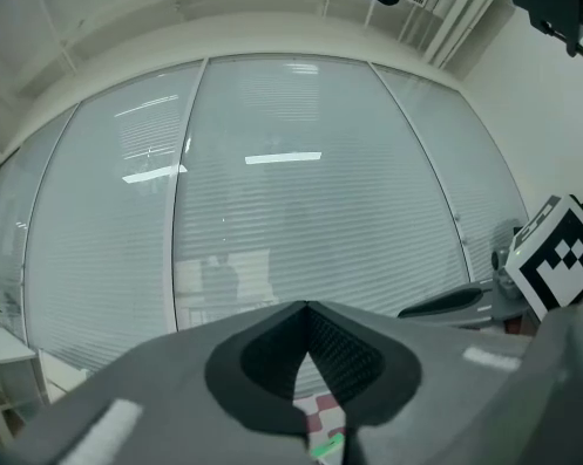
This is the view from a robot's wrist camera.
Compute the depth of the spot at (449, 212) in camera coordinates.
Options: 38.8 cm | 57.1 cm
57.1 cm
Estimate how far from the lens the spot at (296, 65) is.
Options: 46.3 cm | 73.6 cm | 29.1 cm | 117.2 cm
73.6 cm
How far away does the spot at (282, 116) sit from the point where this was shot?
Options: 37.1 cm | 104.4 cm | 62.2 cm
62.2 cm
